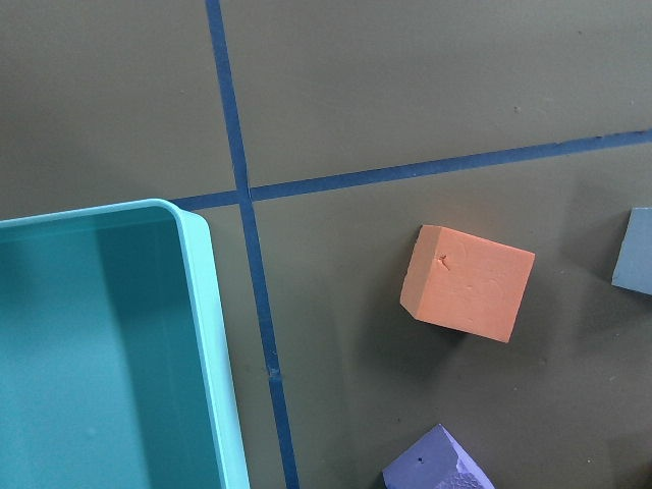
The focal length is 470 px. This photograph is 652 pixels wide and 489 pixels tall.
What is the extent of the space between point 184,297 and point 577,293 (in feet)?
0.972

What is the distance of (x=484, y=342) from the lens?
1.193 ft

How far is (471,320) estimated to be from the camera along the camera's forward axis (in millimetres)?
299

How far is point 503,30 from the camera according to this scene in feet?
1.123

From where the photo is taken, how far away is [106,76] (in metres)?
0.332

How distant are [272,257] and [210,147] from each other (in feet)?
0.298

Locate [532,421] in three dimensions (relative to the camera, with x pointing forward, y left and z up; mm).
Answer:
(371, -161, -137)

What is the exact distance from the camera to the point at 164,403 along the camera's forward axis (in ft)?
1.160

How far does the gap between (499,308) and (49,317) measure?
0.314 m

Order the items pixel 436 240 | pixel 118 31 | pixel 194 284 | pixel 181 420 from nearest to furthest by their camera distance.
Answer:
pixel 194 284, pixel 436 240, pixel 118 31, pixel 181 420

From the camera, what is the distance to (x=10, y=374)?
0.346 m

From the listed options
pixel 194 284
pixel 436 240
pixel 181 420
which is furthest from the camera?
pixel 181 420

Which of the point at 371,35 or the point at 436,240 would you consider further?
the point at 371,35

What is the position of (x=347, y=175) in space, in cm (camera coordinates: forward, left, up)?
(34.7, -1.6, 5.2)

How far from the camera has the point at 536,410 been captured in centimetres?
37.1

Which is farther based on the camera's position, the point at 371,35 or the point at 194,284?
the point at 371,35

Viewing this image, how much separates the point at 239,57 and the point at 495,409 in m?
0.326

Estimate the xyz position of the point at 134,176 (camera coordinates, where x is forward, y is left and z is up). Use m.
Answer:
(0.339, 0.137, 0.051)

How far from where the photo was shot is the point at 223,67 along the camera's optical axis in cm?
33.5

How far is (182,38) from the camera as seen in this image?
33.2 cm

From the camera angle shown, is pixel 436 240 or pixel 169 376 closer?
pixel 436 240

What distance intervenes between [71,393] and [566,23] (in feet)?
1.488

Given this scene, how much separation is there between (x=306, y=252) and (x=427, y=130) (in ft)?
0.412
